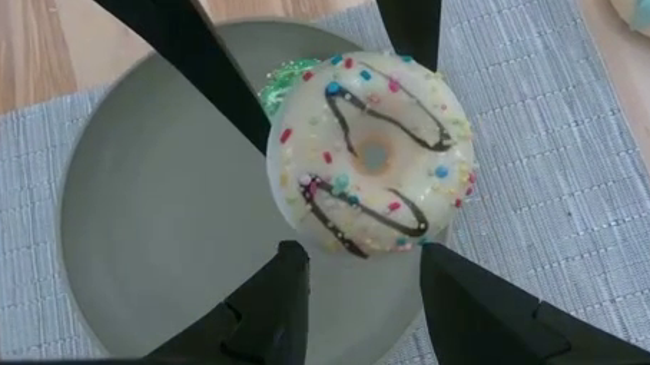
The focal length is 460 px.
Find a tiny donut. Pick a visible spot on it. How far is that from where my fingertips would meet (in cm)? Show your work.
Where the fingertips would meet: at (365, 259), depth ≈ 10.9 cm
Tiny donut: at (371, 155), depth ≈ 10.4 cm
Ahead = object depth - fingertip depth = 10.4 - 10.9 = -0.5 cm
Right of the fingertips ≈ 0.1 cm
Down from the fingertips ≈ -2.4 cm
Total distance = √(ahead² + right² + down²) = √((-0.5)² + 0.1² + (-2.4)²) = 2.5 cm
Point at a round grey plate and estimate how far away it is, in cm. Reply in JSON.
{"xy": [173, 226], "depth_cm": 25.0}
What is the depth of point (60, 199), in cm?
23.8
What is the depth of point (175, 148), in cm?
25.9
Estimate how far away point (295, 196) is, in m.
0.101
